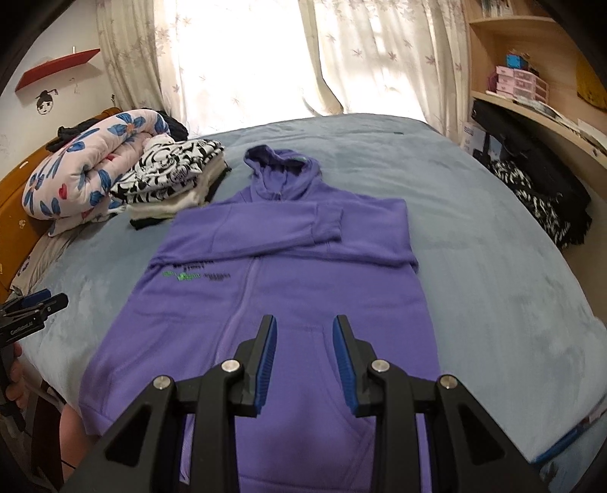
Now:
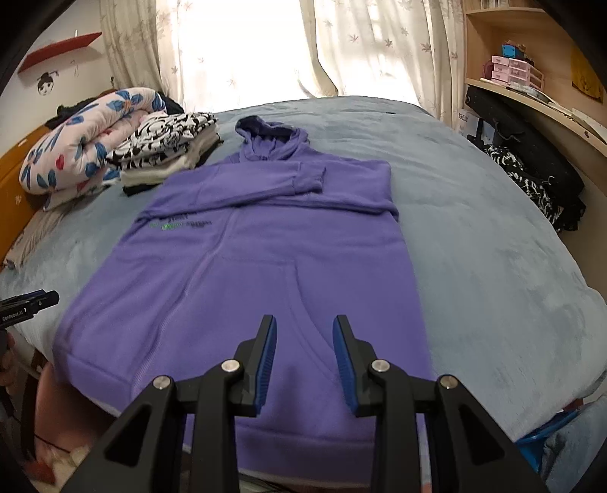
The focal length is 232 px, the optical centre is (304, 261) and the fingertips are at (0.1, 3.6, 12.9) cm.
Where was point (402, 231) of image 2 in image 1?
[422, 285]
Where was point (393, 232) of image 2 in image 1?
[414, 290]
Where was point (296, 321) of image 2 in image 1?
[324, 381]
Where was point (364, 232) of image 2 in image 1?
[386, 291]
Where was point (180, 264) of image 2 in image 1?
[204, 326]
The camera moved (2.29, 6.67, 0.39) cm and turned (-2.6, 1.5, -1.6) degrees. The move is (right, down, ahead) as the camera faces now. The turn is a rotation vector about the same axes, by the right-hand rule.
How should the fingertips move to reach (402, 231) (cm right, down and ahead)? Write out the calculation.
Match in image 1: (422, 285)
Lens distortion: too large to triangulate
Depth by eye ≈ 30.4 cm
Right of the camera ≈ 13.9 cm
Down from the camera ≈ -4.2 cm
From the fingertips = (right, down, depth) - fingertips = (13.9, -4.2, 30.4) - (0.1, 3.6, 12.9) = (13.8, -7.8, 17.5) cm
Between the fingers? no
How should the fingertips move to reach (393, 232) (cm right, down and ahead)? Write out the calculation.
Match in image 1: (414, 290)
Lens distortion: too large to triangulate
Depth by eye ≈ 28.2 cm
Right of the camera ≈ 11.5 cm
Down from the camera ≈ -3.7 cm
From the fingertips = (right, down, depth) - fingertips = (11.5, -3.7, 28.2) - (0.1, 3.6, 12.9) = (11.4, -7.3, 15.3) cm
Between the fingers? no
